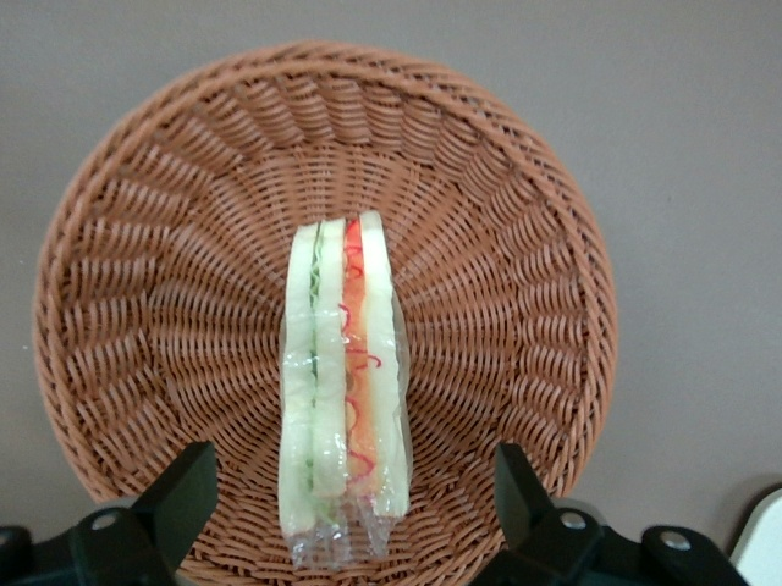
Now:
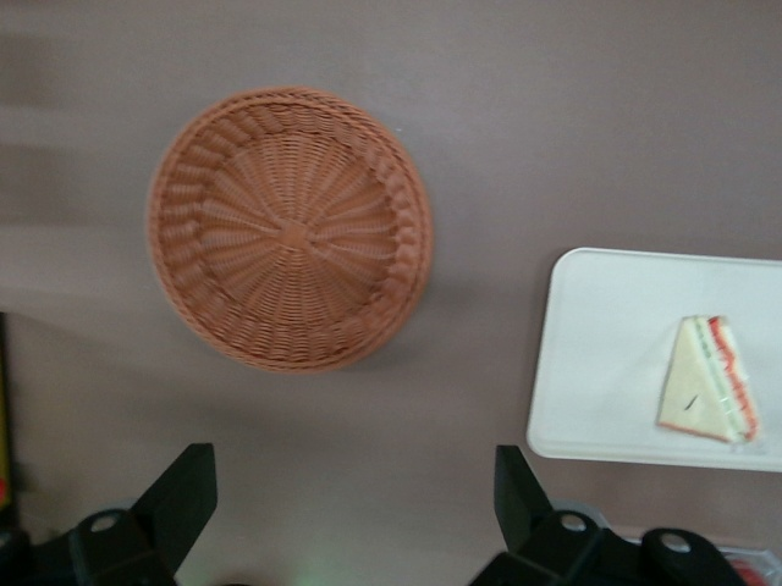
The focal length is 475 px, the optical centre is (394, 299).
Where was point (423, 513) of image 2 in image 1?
out of view
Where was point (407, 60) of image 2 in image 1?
[616, 91]
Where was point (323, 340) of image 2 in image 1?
hidden
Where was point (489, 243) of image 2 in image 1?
[657, 434]
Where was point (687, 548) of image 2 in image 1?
on the gripper
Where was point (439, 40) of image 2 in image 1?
[679, 75]
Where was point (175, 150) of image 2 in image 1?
[150, 115]
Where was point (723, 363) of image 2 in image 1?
out of view
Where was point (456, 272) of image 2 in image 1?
[587, 469]
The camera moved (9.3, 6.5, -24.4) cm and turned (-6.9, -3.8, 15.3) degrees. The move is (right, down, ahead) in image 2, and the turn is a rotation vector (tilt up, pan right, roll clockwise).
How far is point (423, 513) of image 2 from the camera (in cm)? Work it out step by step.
Same point in image 1: out of view, so can't triangulate
Estimated depth ≈ 62.6 cm
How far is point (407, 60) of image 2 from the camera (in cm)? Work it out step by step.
Same point in image 1: (616, 91)
Lens distortion: small
Without the rotation = (616, 91) rotated by (6.9, 3.8, -15.3) degrees = (595, -52)
Disparity in x = 595 − 407 = 188 px
Pixels from centre = 595 − 394 = 201 px
Depth = (focal length × move right − pixels from centre × move ahead) / disparity = (475 × 9.3 − 201 × (-24.4)) / 188 = (4417.5 − (-4904.4)) / 188 = 9321.9 / 188 = 49.6 cm
